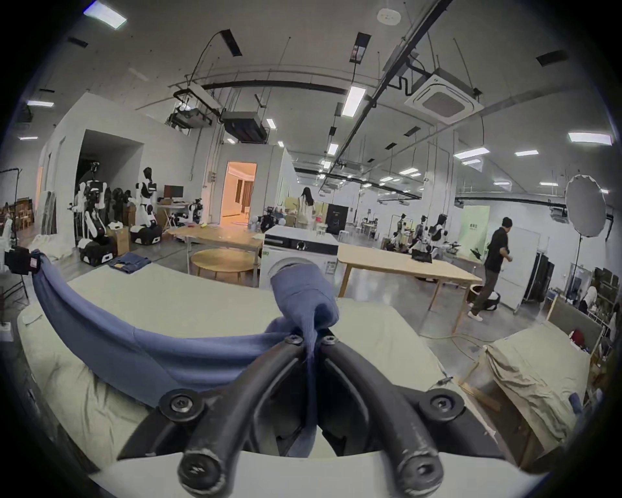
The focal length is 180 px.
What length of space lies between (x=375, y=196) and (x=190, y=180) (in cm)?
750.2

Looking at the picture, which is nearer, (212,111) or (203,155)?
(212,111)

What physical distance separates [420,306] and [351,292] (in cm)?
113.5

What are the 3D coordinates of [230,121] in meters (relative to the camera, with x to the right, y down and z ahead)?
(-2.285, -3.611, 4.078)

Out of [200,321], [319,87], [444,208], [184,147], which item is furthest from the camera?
[444,208]

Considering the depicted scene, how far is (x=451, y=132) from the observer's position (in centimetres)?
464.8

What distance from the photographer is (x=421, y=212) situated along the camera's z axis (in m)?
5.76

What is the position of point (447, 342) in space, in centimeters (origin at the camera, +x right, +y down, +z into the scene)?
(153.3, 104.5, 151.2)

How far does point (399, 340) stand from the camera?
0.72 meters

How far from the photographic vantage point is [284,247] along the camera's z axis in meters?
1.38

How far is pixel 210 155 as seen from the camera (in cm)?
506.1

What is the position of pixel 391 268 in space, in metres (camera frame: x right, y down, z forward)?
(0.650, 0.159, 1.384)

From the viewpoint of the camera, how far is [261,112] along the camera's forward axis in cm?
638.1

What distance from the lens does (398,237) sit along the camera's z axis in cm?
603.7

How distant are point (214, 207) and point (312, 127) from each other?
5.92m

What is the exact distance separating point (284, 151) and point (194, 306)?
6.32 metres

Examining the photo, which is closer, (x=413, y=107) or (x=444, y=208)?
(x=413, y=107)

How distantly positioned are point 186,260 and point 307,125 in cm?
807.3

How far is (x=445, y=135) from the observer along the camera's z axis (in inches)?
184.90

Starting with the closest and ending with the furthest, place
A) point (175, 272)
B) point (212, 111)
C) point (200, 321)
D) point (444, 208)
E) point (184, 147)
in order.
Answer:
point (200, 321) < point (175, 272) < point (212, 111) < point (184, 147) < point (444, 208)

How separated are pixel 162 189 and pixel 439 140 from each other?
9.24 metres

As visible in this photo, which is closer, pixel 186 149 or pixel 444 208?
pixel 186 149

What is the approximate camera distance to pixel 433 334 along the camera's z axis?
1.68 m
